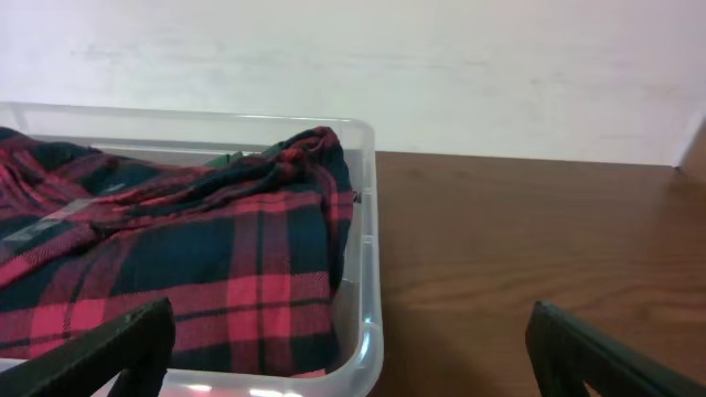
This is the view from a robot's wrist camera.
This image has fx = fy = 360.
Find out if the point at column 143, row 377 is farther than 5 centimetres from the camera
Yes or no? yes
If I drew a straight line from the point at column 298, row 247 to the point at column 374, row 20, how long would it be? From the point at column 298, row 247 to the point at column 374, row 20 it is 45.2 centimetres.
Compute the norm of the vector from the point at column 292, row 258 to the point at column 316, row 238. The real-world distance between the point at column 292, row 258 and the point at column 316, row 238 is approximately 1.6 centimetres.
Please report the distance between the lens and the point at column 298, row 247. The picture puts the point at column 298, row 247 at a depth of 17.3 centimetres.
